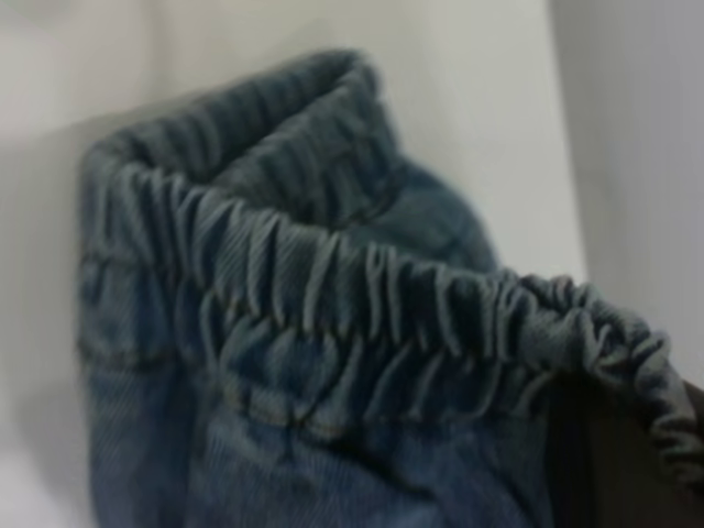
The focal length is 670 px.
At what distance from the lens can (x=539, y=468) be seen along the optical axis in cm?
13.4

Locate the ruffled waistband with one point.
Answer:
(330, 286)

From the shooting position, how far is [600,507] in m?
0.086

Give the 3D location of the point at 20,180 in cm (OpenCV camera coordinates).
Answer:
(-7.6, -2.0, 15.2)

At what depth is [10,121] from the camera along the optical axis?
15.0cm

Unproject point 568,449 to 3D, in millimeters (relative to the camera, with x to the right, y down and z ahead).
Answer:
(34, 29, 112)

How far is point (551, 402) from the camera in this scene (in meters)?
0.125

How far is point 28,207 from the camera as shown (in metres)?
0.153

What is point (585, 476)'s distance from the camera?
0.095 metres

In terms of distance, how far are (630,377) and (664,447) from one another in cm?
1.6

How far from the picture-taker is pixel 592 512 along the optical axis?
8.5 centimetres

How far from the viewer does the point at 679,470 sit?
96 mm

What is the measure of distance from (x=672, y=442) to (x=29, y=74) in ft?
0.482
